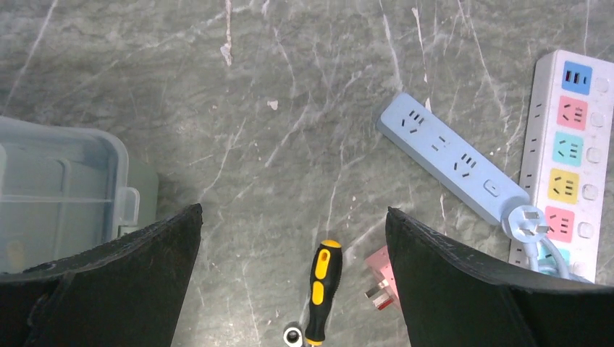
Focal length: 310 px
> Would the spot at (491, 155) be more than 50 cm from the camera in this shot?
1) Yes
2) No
2)
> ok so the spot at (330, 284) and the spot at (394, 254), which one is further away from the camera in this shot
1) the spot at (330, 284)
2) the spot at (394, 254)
1)
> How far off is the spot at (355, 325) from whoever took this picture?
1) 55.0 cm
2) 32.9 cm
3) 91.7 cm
2)
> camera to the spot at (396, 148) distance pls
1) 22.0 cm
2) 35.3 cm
2)
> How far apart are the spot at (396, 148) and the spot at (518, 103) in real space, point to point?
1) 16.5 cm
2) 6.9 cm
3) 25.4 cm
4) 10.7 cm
1)
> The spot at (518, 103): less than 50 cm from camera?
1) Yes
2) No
1)
